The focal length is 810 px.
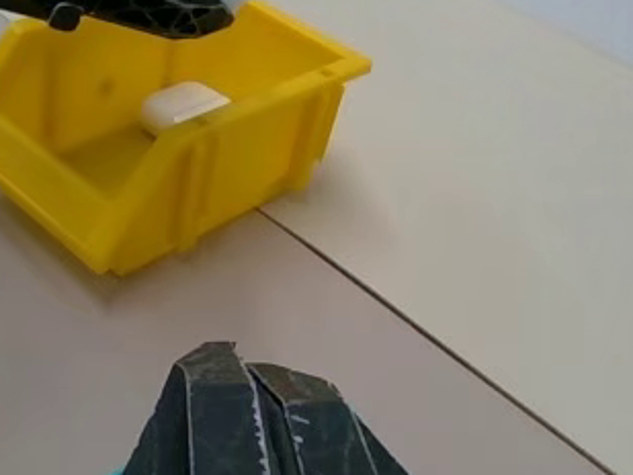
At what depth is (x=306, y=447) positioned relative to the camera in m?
0.070

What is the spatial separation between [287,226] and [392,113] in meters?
0.156

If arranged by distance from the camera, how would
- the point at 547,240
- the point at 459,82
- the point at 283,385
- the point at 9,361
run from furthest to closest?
the point at 459,82 > the point at 547,240 > the point at 9,361 > the point at 283,385

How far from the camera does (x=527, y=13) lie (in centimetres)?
72.2

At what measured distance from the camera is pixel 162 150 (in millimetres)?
323

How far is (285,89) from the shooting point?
379 millimetres

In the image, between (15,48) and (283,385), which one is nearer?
(283,385)

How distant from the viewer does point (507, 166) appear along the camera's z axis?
0.523 meters

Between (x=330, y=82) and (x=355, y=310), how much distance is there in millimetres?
107

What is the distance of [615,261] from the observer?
471mm

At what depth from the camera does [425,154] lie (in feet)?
1.676

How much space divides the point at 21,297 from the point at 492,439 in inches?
8.12

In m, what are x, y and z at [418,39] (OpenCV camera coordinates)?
(0.074, -0.147, 0.648)

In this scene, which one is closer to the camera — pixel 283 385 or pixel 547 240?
pixel 283 385

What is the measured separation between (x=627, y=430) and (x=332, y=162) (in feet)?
0.681

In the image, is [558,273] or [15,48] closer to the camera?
[15,48]

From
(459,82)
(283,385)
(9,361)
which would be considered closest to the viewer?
(283,385)

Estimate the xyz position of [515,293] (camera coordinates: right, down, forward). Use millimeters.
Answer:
(97, 29, 424)

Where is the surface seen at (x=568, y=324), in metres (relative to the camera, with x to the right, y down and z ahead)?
(0.121, 0.043, 0.415)

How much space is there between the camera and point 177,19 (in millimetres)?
329

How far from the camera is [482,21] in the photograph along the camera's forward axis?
2.296 ft

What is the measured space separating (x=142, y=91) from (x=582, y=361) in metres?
0.260

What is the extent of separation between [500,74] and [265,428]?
0.588 m
